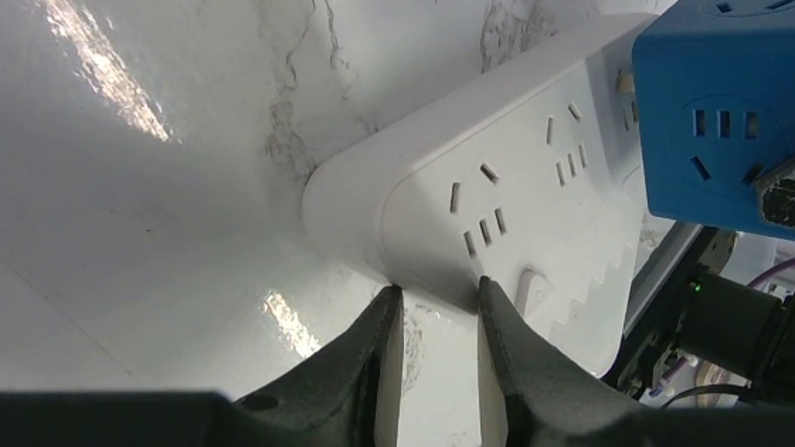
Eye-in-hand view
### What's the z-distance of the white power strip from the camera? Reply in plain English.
Looks like 15.6cm.

